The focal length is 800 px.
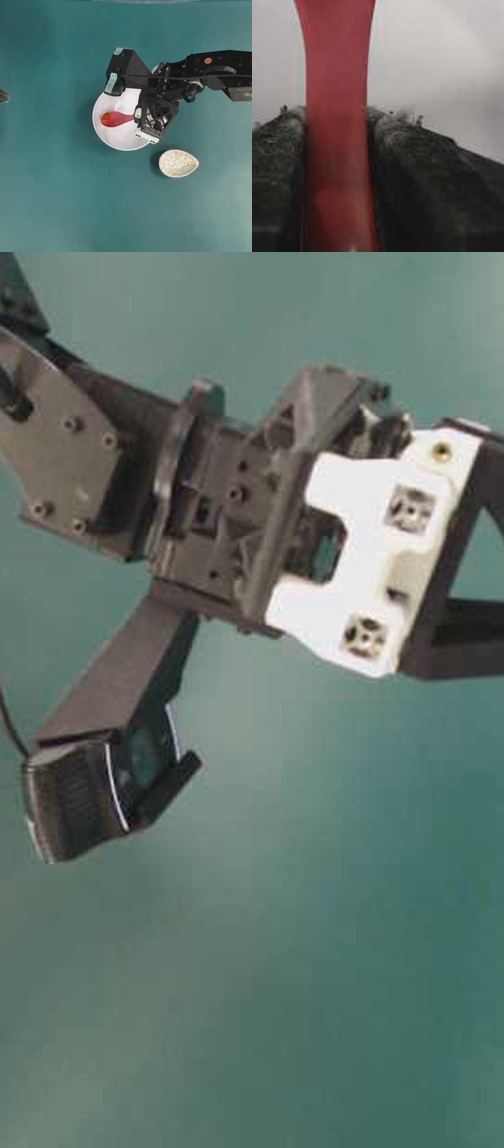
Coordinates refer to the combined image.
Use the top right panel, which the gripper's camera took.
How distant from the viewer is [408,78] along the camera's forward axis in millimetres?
239

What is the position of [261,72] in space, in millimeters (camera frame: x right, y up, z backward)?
(-34, 16, -235)

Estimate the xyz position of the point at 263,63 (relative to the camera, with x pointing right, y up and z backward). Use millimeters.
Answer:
(-34, 18, -235)

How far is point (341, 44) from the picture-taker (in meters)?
0.15

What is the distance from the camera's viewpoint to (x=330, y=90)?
0.496 ft

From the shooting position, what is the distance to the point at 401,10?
0.774 ft

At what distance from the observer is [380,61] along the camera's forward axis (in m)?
0.24

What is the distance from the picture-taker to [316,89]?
0.15 metres

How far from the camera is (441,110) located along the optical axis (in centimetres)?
23.6

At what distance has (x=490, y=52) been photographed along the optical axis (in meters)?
0.23

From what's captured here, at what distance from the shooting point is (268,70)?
0.773 feet
